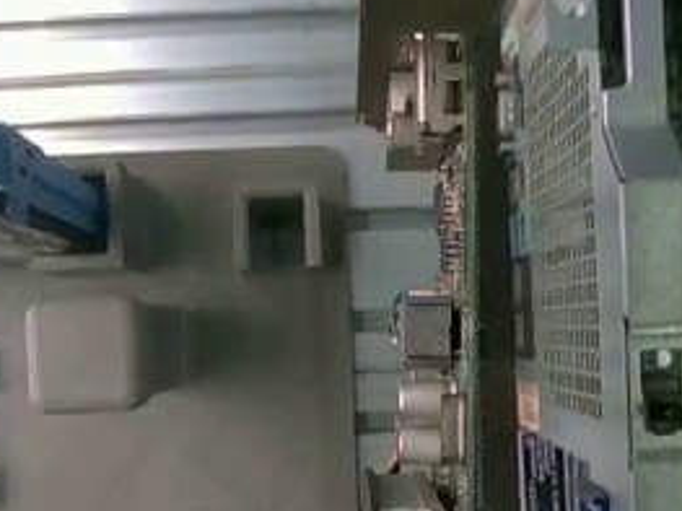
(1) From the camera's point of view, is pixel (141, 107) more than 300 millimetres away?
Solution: Yes.
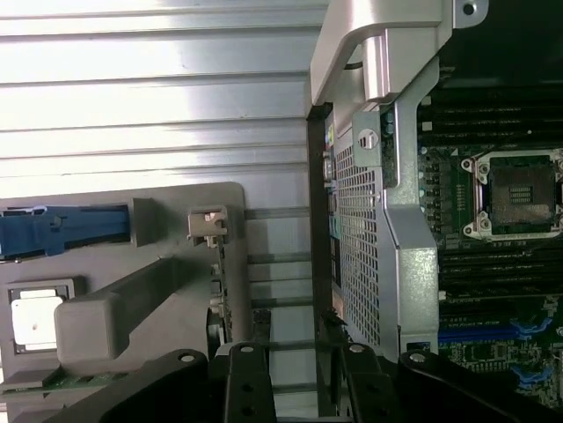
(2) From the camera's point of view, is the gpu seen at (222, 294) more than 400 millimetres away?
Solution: No.
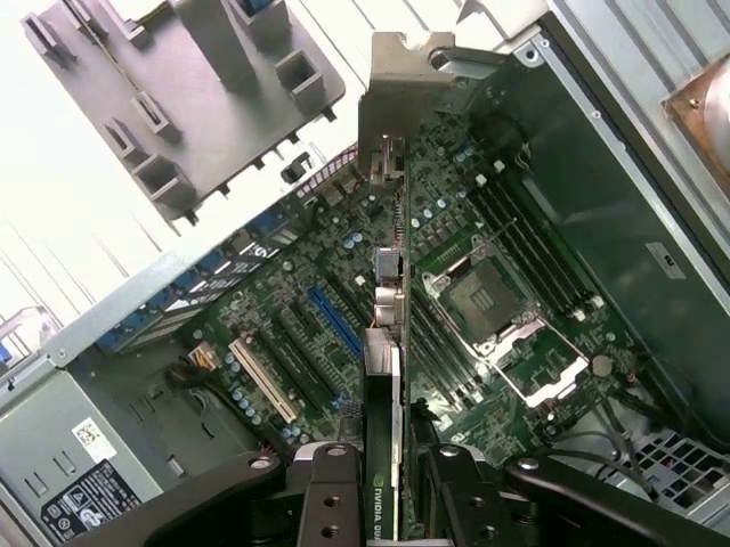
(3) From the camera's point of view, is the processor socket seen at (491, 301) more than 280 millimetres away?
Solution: Yes.
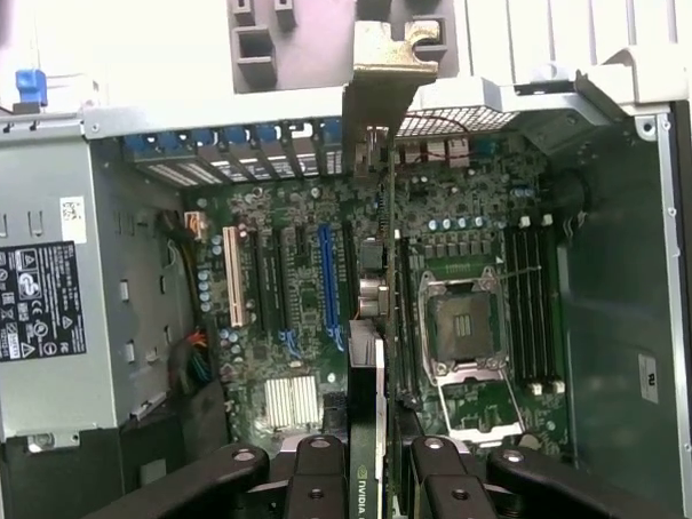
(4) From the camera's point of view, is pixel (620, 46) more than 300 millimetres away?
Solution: Yes.
